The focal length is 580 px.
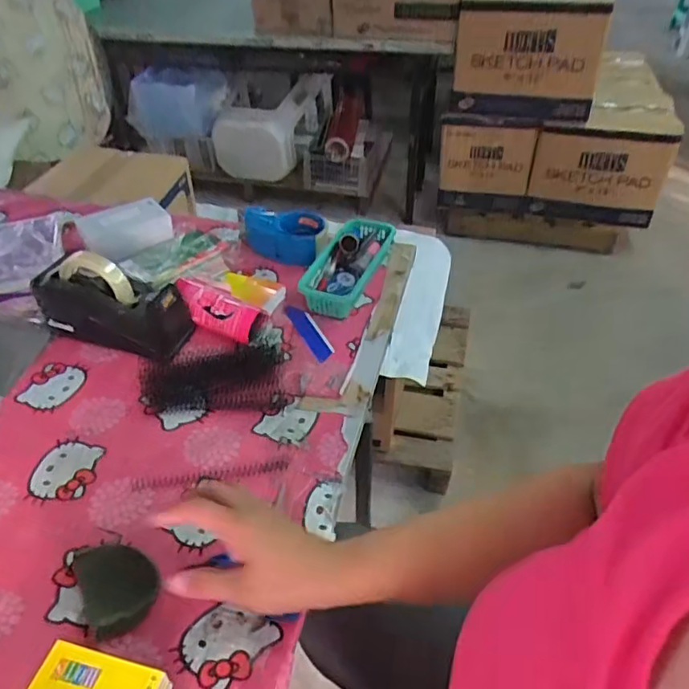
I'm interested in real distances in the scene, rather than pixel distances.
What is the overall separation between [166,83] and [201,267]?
60.61 inches

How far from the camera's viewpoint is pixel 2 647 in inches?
20.51

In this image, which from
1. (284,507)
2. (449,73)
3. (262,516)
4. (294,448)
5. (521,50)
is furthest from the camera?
(449,73)

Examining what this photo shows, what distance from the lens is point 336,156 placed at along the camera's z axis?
2.185 meters

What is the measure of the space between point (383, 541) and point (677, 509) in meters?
0.245

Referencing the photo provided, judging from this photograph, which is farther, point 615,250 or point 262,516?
point 615,250

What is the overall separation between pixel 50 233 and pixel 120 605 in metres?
0.718

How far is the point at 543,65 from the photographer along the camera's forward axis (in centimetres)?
194.0

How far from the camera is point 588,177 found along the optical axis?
210.4 centimetres

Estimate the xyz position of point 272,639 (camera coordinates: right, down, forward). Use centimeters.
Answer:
(-6.5, 26.6, 52.3)

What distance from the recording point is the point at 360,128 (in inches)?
98.41

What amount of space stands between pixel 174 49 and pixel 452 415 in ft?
5.932

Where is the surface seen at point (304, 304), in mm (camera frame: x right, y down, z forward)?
(-60, -60, 880)

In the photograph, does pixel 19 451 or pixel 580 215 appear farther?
pixel 580 215

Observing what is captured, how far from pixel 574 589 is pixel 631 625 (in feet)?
0.136

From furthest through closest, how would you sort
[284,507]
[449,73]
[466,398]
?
1. [449,73]
2. [466,398]
3. [284,507]

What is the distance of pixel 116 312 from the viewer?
0.770 meters

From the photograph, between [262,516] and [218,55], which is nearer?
[262,516]

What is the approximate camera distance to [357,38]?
79.10 inches

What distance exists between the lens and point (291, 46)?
82.19 inches

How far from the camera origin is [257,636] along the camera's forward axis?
1.719 ft

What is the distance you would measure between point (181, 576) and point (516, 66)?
2.013m

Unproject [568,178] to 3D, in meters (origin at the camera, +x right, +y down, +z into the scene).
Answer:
(0.814, -0.601, 2.106)
